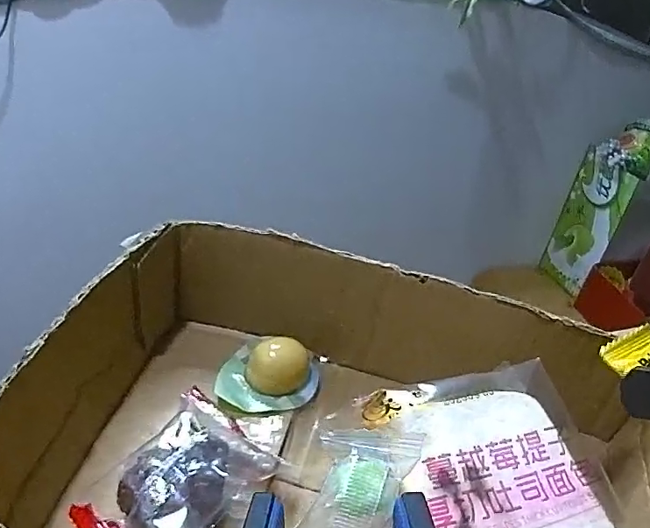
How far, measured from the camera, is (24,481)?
16.1cm

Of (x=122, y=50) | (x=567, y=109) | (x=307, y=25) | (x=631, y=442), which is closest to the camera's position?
(x=631, y=442)

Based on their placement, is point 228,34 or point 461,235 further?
point 461,235

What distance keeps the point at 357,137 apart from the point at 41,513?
55.0 cm

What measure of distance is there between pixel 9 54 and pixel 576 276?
2.812 feet

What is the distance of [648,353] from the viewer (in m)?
0.18

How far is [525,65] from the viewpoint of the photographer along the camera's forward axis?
2.170 ft

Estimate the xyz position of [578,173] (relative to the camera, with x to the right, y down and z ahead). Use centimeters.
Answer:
(41.2, -16.4, 81.4)

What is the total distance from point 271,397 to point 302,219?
1.488 feet

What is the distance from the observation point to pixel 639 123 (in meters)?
0.77

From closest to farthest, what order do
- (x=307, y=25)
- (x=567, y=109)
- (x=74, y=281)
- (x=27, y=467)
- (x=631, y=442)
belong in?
1. (x=27, y=467)
2. (x=631, y=442)
3. (x=307, y=25)
4. (x=74, y=281)
5. (x=567, y=109)

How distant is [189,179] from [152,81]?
0.400 feet

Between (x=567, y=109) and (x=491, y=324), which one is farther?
(x=567, y=109)

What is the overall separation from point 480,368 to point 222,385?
4.86 inches

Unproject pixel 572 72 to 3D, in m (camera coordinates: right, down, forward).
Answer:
(0.350, -0.294, 0.693)

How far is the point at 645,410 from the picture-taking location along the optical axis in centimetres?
16.3

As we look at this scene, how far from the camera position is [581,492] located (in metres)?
0.17

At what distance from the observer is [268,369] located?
234 millimetres

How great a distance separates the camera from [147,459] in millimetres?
167

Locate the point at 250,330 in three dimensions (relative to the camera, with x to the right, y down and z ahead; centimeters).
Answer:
(-3.8, 3.4, 27.3)

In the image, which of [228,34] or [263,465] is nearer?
[263,465]

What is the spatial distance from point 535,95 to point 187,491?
2.321 ft

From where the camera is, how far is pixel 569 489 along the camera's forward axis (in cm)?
17.4
